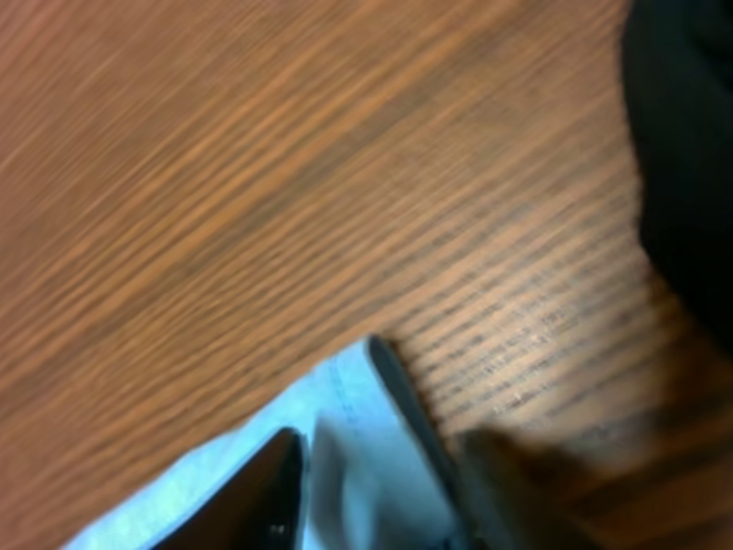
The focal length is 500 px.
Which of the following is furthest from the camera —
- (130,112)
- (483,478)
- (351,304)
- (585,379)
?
(130,112)

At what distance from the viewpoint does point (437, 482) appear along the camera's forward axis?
89 millimetres

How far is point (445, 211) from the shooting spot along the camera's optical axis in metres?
0.110

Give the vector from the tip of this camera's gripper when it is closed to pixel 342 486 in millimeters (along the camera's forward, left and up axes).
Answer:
(2, 7, -7)

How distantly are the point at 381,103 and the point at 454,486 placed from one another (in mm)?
88

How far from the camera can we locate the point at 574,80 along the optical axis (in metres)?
0.103

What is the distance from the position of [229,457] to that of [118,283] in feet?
0.226

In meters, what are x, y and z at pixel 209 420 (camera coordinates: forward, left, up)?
(0.129, 0.040, -0.038)

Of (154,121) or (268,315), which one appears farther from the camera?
(154,121)

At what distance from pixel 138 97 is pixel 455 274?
4.86 inches

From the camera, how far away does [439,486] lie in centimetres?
8.9

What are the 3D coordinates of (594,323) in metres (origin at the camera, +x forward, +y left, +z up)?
(0.093, -0.044, -0.009)

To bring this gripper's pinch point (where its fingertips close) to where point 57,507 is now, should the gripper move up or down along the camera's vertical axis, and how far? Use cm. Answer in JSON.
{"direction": "down", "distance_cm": 3.4}

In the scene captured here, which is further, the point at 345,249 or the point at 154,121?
the point at 154,121

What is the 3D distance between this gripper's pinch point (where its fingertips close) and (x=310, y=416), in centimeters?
1.6

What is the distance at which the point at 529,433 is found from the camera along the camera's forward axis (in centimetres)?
9.5

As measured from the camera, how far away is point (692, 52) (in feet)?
0.295

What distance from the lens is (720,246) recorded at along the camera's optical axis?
8.3 centimetres

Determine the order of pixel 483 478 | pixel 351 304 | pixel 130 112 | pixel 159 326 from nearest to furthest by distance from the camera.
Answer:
pixel 483 478, pixel 351 304, pixel 159 326, pixel 130 112

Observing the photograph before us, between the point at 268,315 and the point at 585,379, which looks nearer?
the point at 585,379

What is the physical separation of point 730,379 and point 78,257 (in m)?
0.176

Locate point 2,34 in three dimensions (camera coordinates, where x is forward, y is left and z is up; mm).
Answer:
(206, 150, 100)

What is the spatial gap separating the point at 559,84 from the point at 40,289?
17.0cm

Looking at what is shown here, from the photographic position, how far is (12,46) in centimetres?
20.2

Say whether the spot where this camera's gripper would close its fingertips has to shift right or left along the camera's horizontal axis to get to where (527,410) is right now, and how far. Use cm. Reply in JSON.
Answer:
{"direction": "right", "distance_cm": 2.9}

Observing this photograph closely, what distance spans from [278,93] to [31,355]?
118mm

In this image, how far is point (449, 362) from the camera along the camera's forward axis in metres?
0.104
